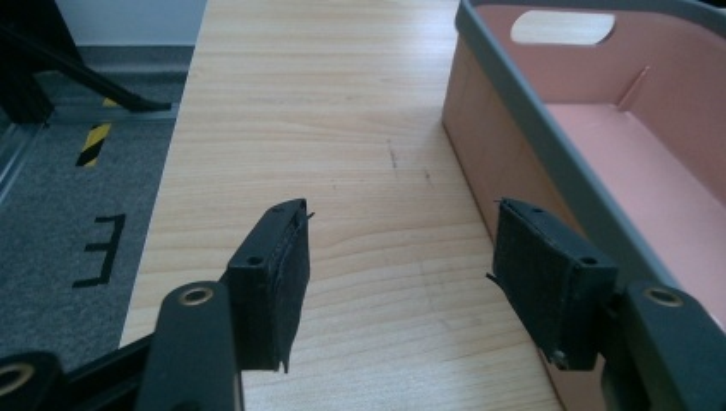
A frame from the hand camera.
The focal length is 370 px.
is the surface at 89,59 more distant from the lens than the surface at 641,194 Answer: Yes.
please estimate depth for the surface at 319,249
Round it. Answer: 21 cm.
Hey, which is nearer the camera, the surface at 410,285 or the surface at 553,345? Answer: The surface at 553,345.
When you look at this picture and think about how far things are from the camera, which would you say is nearer, the surface at 372,26 or the surface at 483,264? Answer: The surface at 483,264.
From the surface at 410,285, how far is the surface at 372,26? Round it. Answer: 31 cm.
The surface at 89,59 and the surface at 641,194: distance? Round it. Answer: 154 cm.
